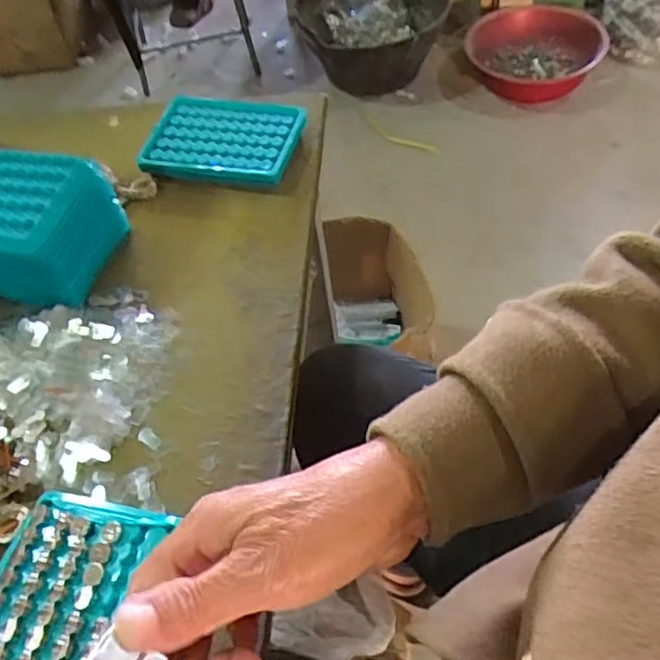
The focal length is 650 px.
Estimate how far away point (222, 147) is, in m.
0.571
